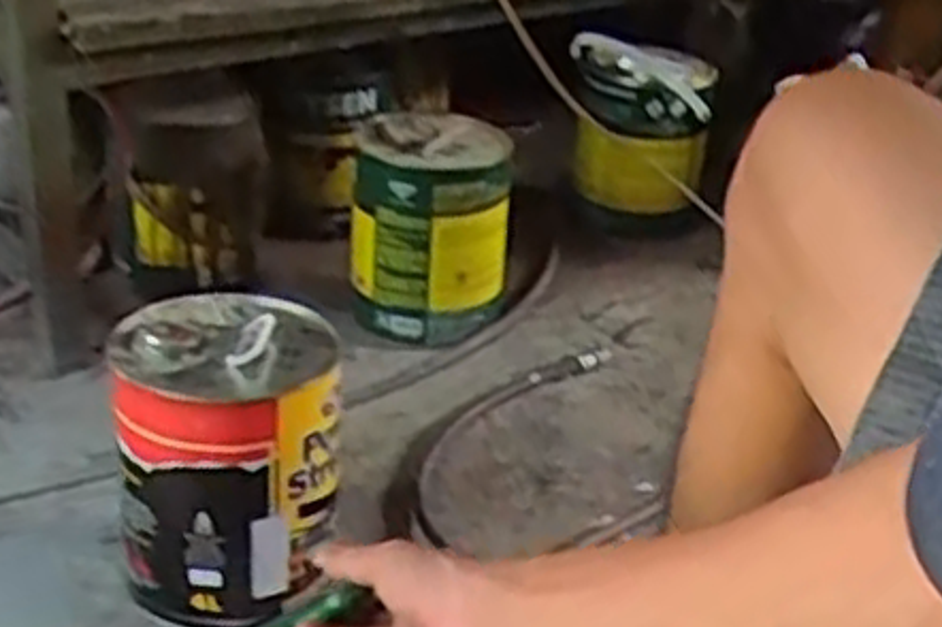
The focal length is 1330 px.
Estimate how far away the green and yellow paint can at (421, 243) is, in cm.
139.9
